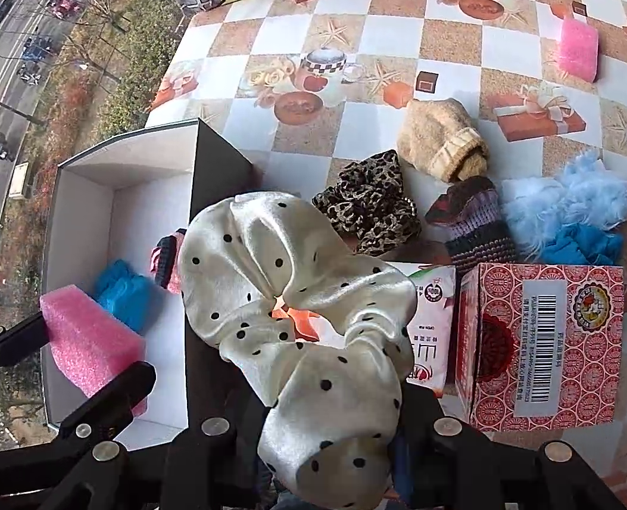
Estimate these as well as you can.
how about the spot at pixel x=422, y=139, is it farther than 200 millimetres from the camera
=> yes
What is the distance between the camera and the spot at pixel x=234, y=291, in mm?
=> Estimated at 110 millimetres.
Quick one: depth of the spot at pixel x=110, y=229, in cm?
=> Roughly 40.8 centimetres.
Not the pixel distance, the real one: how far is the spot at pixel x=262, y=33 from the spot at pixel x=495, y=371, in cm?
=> Around 43.2 centimetres, point to point.
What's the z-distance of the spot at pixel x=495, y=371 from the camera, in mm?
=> The camera is 140 millimetres from the spot at pixel x=495, y=371.
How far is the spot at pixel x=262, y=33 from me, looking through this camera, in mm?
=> It's about 389 millimetres away.
